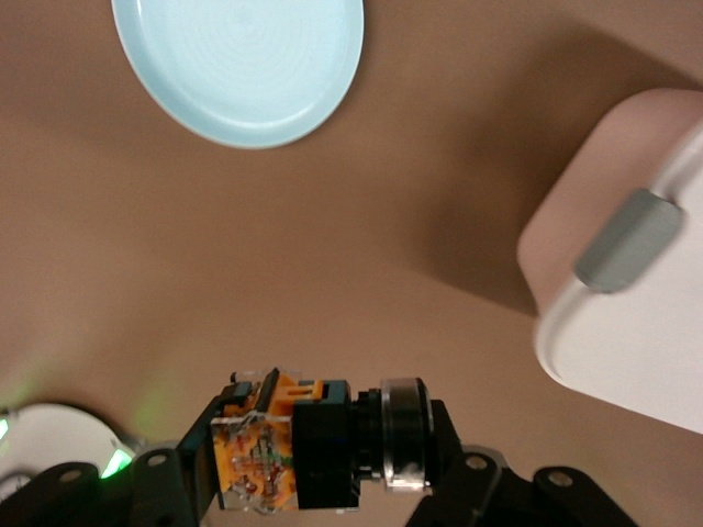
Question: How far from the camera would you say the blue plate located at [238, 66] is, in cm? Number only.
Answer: 34.0

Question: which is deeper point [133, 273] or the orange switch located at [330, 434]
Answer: point [133, 273]

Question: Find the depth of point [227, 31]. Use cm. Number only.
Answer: 32.8

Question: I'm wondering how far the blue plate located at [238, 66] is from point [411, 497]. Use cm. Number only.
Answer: 64.4

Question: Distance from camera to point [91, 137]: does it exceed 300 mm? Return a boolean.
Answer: True

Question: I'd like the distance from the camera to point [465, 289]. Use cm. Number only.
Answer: 45.9

